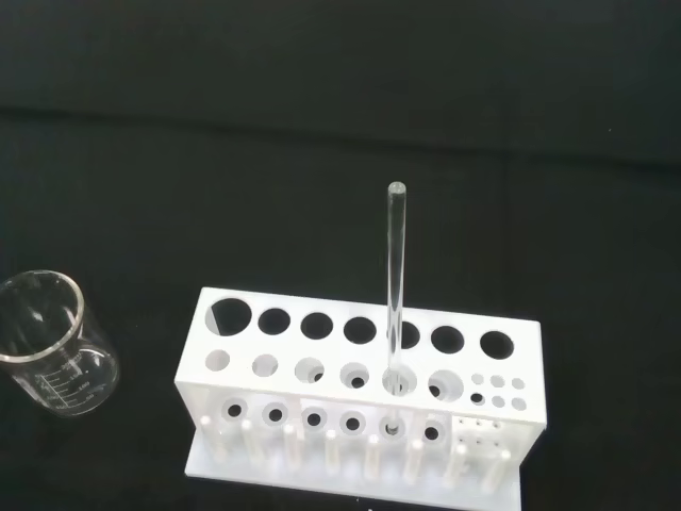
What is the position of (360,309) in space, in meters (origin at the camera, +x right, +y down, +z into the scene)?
(0.011, 0.035, 0.433)

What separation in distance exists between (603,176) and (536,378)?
0.30 metres

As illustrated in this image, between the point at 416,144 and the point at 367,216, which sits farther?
the point at 416,144

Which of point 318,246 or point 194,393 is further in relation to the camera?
point 318,246

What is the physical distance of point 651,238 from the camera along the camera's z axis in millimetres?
582

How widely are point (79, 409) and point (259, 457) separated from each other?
0.459 ft

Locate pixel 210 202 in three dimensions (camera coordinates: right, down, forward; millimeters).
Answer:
(-124, -50, 603)

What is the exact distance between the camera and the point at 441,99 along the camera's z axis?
0.69m

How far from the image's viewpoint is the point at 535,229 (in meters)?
0.59

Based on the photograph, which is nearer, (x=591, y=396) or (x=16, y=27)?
(x=591, y=396)

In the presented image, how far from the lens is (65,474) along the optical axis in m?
0.46

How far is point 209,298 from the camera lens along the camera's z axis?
0.44 metres

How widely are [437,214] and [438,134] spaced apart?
0.10 metres

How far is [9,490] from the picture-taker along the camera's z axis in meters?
0.45

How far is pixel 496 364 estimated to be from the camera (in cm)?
40.7

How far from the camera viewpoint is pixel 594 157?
641 millimetres

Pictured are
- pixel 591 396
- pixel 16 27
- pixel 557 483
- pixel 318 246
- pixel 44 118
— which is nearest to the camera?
pixel 557 483

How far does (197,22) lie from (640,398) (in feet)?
2.00

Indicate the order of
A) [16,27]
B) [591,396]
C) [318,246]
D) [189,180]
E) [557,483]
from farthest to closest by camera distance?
1. [16,27]
2. [189,180]
3. [318,246]
4. [591,396]
5. [557,483]

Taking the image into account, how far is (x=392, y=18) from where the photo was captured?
77.1 centimetres

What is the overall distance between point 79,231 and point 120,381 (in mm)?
158

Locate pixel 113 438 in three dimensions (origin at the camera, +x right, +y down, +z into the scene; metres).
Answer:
(-0.166, 0.131, 0.472)

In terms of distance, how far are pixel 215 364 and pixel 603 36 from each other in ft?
1.97
